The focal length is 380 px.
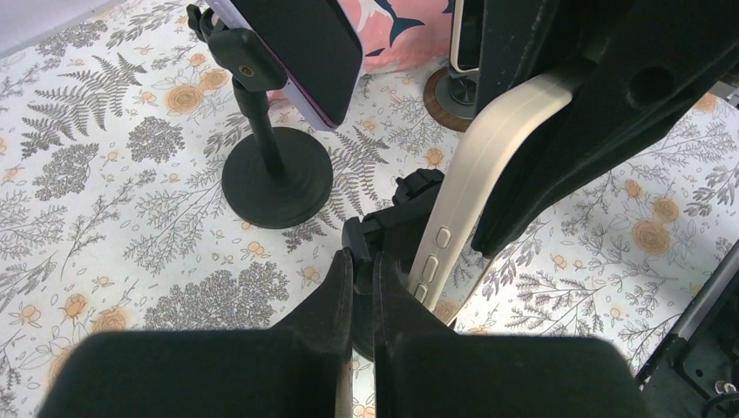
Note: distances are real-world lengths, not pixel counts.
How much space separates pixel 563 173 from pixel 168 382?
0.106 meters

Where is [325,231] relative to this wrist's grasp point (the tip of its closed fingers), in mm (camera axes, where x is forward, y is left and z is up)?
(224, 43, 1)

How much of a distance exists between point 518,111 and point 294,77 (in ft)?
0.489

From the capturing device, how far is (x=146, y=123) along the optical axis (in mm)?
409

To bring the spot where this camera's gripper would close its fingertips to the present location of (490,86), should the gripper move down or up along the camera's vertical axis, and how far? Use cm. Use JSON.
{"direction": "up", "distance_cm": 5.6}

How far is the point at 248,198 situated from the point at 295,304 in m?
0.113

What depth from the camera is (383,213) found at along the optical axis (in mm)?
150

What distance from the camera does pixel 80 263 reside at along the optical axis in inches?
13.74

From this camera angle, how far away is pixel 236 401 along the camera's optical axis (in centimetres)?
3.1

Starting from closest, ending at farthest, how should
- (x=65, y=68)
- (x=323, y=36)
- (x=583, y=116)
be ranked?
(x=583, y=116) < (x=323, y=36) < (x=65, y=68)

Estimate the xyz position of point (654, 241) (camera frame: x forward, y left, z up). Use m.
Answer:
(0.386, -0.296, -0.030)

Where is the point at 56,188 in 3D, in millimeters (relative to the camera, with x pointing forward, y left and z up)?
(376, 320, 25)

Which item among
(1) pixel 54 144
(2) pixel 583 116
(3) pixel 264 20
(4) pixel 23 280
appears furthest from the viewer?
(1) pixel 54 144

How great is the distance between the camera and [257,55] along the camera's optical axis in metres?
0.177

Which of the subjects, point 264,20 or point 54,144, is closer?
point 264,20

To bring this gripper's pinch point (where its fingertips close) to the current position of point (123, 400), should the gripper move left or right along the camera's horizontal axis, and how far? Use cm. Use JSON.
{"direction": "left", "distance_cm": 1.8}

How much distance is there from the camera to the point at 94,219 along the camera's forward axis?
0.365 m

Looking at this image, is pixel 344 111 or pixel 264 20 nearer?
pixel 264 20

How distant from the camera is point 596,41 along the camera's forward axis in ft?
0.320

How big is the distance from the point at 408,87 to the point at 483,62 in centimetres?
35.3

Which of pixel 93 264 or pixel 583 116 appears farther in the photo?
pixel 93 264

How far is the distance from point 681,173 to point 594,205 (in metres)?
0.118

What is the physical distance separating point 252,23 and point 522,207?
0.479 ft

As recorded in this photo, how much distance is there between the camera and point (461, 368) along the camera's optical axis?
3.3cm

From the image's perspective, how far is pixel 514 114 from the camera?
8.3 centimetres

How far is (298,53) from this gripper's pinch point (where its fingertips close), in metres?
0.125

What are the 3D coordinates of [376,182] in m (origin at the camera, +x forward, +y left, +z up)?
(0.396, -0.005, 0.032)
